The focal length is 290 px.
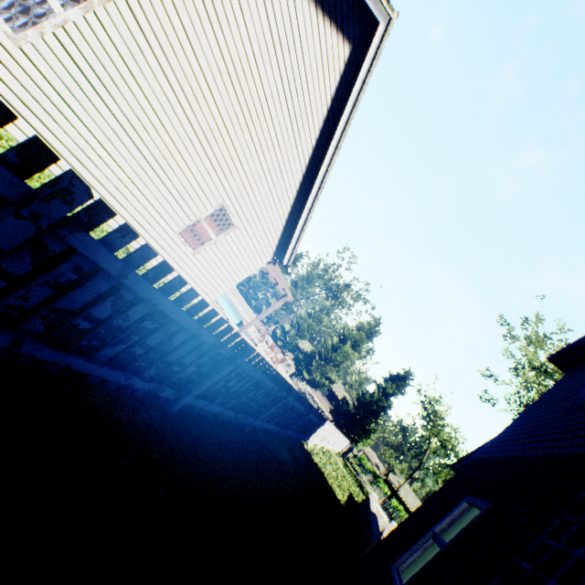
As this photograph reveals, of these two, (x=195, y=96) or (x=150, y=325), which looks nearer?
(x=150, y=325)

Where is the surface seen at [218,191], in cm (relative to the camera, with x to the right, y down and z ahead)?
(-187, -257, 745)

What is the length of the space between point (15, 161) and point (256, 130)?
21.2 feet

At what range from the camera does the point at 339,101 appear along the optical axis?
7.67 m

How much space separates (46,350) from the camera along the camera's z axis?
2072 mm

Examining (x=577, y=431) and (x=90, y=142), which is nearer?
(x=577, y=431)

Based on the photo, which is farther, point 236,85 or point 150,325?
point 236,85

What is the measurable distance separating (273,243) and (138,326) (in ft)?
25.4

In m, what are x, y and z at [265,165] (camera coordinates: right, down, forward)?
(-0.71, -3.34, 7.72)

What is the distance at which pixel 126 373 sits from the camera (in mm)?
2766

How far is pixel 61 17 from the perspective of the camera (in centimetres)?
422

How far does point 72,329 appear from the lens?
213 cm

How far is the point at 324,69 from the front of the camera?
6875 mm

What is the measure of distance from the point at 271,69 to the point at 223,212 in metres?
3.61

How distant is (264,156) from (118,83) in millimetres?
3386

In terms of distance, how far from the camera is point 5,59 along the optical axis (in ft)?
13.7

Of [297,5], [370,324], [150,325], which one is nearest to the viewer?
[150,325]

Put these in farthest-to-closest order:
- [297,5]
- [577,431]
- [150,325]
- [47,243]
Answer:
[297,5] > [577,431] > [150,325] > [47,243]

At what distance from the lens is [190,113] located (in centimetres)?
593

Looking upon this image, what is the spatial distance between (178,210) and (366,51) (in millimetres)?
5784

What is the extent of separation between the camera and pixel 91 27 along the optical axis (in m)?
4.42

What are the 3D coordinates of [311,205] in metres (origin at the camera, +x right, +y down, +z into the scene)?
(0.58, -2.71, 9.09)

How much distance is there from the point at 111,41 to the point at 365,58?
209 inches
